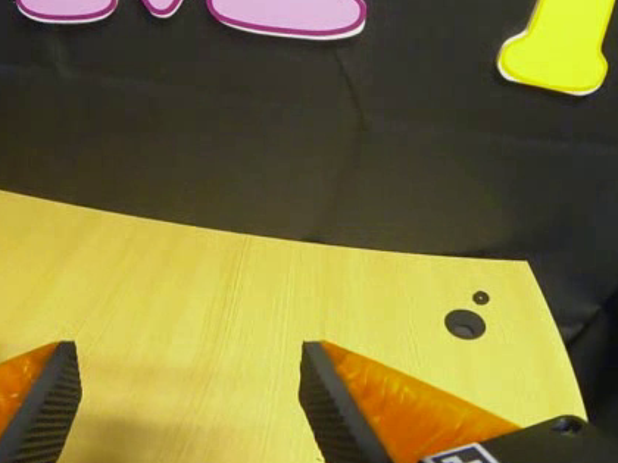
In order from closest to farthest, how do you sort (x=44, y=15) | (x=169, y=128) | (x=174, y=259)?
(x=44, y=15) → (x=169, y=128) → (x=174, y=259)

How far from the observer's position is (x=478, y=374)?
0.460 metres

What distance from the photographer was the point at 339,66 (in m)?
0.404

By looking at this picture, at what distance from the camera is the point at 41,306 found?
1.398 feet

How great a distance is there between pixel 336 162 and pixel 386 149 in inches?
2.18

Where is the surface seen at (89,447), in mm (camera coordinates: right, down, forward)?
(-162, 213, 323)

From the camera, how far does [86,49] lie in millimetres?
380

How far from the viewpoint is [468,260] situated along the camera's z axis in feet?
1.986

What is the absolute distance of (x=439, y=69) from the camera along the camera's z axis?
406 millimetres

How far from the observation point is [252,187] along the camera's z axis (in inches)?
20.39

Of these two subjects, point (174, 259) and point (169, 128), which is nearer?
point (169, 128)

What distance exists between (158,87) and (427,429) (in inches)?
16.47

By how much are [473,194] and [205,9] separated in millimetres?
364

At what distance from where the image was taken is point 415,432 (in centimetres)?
10.3

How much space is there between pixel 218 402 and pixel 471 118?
0.383 m

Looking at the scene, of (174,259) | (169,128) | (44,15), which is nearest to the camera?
(44,15)

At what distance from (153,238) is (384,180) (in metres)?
0.280

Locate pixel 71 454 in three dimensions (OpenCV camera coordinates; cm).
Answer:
(-17.3, 22.0, 31.2)

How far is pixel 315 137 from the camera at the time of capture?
1.526 ft

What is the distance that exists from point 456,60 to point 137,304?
415 mm

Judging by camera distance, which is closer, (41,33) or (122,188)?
(41,33)

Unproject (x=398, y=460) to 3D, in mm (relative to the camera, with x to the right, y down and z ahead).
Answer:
(23, 58, 92)

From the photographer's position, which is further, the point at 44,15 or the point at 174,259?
the point at 174,259
